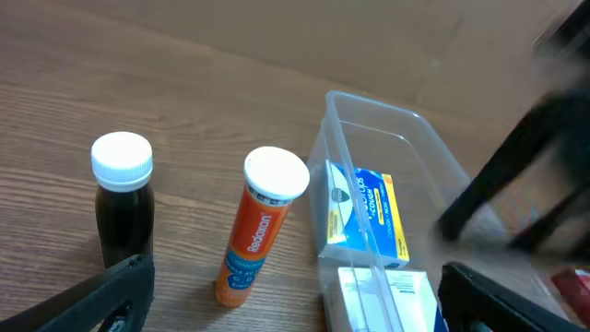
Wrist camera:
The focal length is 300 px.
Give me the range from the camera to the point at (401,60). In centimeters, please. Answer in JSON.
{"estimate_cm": 60.4}
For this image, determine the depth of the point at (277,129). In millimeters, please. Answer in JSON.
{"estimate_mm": 422}
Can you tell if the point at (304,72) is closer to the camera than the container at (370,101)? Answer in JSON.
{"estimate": false}
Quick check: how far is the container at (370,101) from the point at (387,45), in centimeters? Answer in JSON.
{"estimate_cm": 31.0}
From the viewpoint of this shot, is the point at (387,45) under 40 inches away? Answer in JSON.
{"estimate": true}
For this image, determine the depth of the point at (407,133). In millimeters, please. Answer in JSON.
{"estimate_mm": 363}
